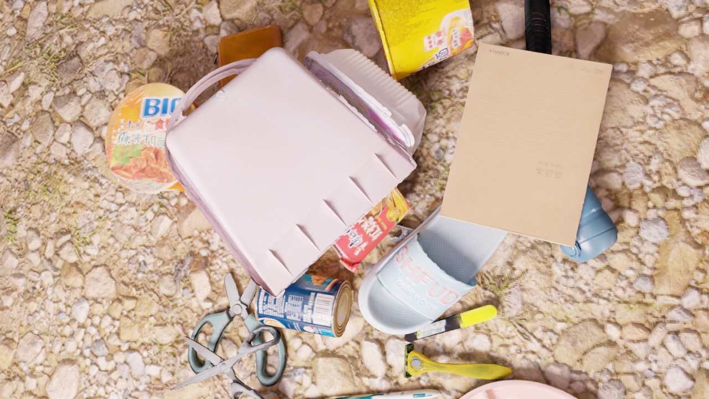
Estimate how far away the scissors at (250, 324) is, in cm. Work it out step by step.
Opposite edges: (227, 273), (270, 386)
Physical size across the view ≈ 17.3 cm
Apparent size = √((270 − 227)² + (386 − 273)²) = 121 px
Focal length ≈ 510 px
Depth = focal length × physical size / apparent size = 510 × 17.3 / 121 = 72.9 cm
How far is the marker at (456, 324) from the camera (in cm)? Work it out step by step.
Opposite edges: (404, 337), (496, 310)
Physical size across the view ≈ 12.1 cm
Apparent size = √((496 − 404)² + (337 − 310)²) = 96 px
Depth = focal length × physical size / apparent size = 510 × 12.1 / 96 = 64.3 cm
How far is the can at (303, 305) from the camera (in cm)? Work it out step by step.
Opposite edges: (256, 294), (350, 310)
Physical size across the view ≈ 12.6 cm
Apparent size = √((350 − 256)² + (310 − 294)²) = 95 px
Depth = focal length × physical size / apparent size = 510 × 12.6 / 95 = 67.6 cm
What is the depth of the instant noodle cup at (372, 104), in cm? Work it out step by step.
Opposite edges: (312, 51), (419, 145)
Physical size across the view ≈ 18.1 cm
Apparent size = √((419 − 312)² + (145 − 51)²) = 142 px
Depth = focal length × physical size / apparent size = 510 × 18.1 / 142 = 65.0 cm
